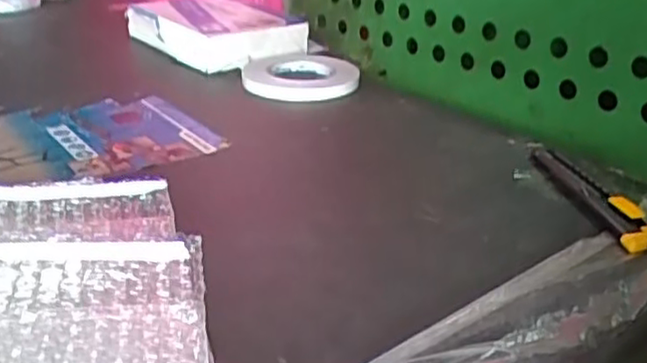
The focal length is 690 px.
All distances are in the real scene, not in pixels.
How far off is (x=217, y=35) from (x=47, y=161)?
0.300 m

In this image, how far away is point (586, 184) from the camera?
566 millimetres

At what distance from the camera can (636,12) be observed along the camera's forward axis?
2.444 feet

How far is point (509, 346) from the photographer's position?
14.61 inches

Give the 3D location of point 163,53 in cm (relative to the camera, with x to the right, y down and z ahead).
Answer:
(-19.8, -15.9, 85.5)

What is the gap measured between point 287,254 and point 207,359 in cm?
15.4

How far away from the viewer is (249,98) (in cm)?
76.0

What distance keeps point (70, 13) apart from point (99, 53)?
0.819 ft

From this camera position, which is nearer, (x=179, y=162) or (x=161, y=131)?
(x=179, y=162)

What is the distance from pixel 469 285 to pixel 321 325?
0.315ft

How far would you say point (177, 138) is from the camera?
62.9 centimetres

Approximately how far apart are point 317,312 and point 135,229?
12.0cm

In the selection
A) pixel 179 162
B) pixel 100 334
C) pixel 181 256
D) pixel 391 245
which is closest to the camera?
pixel 100 334

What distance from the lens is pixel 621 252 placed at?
1.560 ft

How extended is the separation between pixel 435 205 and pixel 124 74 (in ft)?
1.721

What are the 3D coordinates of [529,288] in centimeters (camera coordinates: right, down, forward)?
(12.4, 6.5, 41.9)

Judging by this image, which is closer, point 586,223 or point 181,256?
point 181,256

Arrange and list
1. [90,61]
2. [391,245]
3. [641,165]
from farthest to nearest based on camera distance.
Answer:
[90,61] → [641,165] → [391,245]

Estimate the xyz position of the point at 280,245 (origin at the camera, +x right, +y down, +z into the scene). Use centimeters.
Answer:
(-2.8, 4.2, 45.9)

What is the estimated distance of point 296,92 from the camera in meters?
0.746

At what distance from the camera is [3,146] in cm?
59.0

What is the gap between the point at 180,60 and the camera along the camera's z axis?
84.1 cm
